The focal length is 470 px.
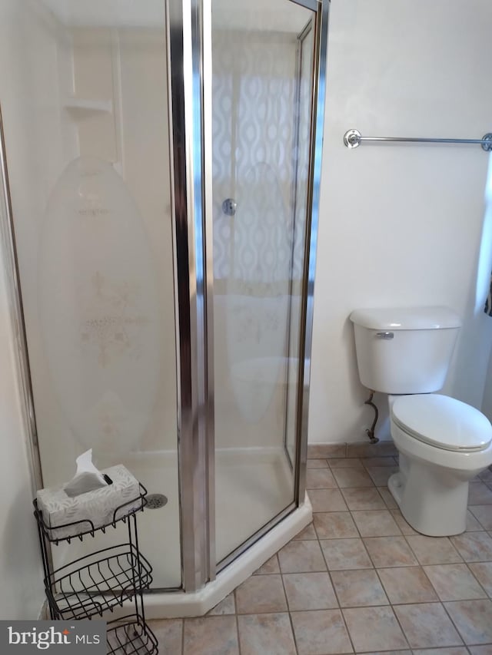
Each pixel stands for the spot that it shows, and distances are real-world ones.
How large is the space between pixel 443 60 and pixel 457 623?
2.05 meters

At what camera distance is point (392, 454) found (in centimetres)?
238

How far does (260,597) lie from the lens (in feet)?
5.05

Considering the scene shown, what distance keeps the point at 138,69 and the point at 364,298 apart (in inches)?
50.6

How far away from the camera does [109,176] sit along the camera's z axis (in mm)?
1569

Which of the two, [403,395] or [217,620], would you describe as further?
[403,395]

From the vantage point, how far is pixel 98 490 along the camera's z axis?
1.19m

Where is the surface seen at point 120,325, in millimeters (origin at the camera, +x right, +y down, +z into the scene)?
(-437, -5, 1650)

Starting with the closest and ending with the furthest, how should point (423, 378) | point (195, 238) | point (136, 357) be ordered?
point (195, 238) → point (136, 357) → point (423, 378)

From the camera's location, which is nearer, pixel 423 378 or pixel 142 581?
pixel 142 581

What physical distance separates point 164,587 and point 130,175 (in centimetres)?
134

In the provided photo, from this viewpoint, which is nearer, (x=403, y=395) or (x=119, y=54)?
(x=119, y=54)

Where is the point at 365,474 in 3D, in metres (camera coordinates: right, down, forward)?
(0.56, 0.69, 2.23)

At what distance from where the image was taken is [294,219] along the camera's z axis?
1.66 meters

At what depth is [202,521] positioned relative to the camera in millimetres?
1452

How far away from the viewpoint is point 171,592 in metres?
1.47

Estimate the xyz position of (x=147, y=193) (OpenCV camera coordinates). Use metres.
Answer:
(-0.33, -0.45, 1.59)

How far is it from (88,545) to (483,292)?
1970 mm

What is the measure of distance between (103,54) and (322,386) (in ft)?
5.29

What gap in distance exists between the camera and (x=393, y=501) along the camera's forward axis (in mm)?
2039

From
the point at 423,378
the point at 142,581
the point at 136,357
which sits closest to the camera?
the point at 142,581

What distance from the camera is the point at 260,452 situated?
5.95 feet

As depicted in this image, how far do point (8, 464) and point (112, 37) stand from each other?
1395 millimetres
